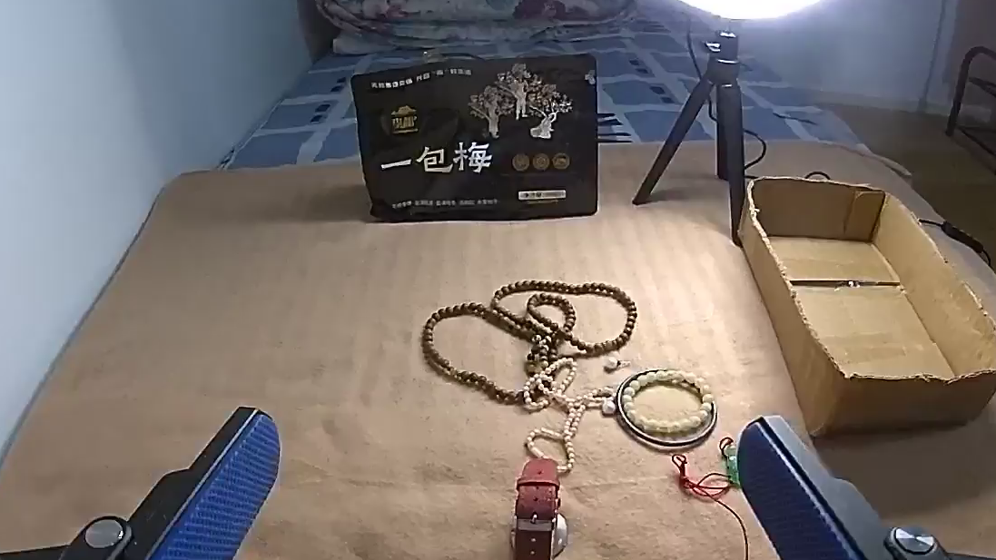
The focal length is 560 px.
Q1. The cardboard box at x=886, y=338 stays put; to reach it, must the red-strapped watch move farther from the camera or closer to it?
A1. Farther.

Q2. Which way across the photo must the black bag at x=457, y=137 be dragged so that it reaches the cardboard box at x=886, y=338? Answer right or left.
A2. Right.

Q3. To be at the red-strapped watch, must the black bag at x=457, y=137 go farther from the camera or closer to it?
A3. Closer.

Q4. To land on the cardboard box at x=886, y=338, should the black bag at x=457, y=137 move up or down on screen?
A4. Down.

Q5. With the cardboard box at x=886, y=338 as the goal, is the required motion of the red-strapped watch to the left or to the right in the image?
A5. Right.

